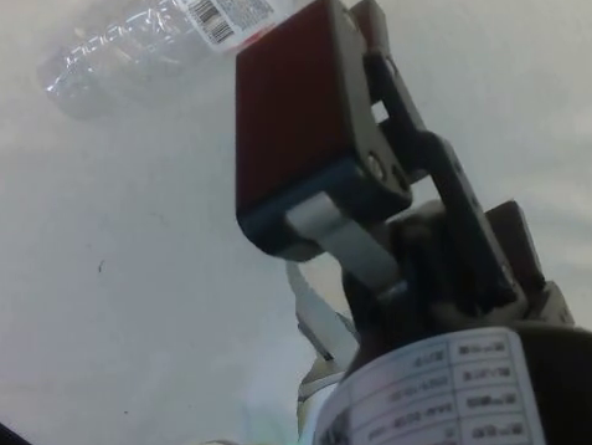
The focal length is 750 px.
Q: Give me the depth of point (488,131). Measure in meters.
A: 0.566 m
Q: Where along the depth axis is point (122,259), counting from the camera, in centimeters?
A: 64.9 cm
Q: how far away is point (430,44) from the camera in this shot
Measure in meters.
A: 0.517 m
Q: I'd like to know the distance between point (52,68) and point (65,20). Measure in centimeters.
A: 4.9 cm
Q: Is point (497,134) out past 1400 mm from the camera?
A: no
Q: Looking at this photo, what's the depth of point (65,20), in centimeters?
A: 50.4 cm
